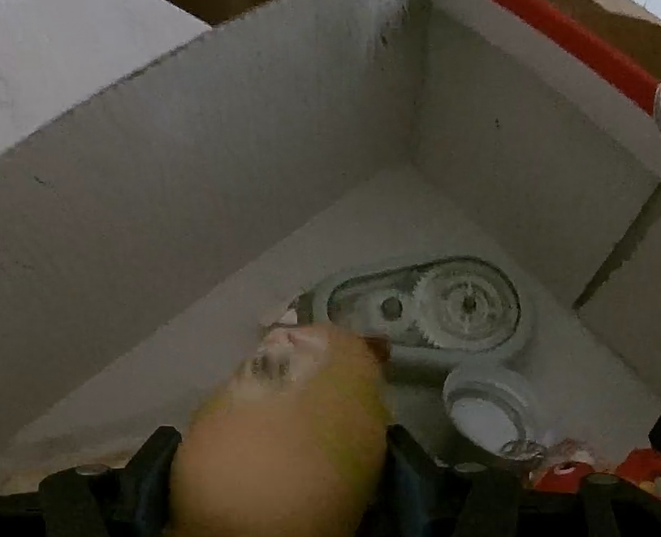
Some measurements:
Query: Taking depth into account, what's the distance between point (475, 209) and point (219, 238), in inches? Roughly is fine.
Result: About 4in
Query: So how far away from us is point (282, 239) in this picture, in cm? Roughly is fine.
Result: About 25cm
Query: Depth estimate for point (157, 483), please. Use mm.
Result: About 114mm
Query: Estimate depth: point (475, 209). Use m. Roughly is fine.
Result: About 0.25m
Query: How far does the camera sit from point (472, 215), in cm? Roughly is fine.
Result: About 25cm
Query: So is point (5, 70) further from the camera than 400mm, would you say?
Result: Nope
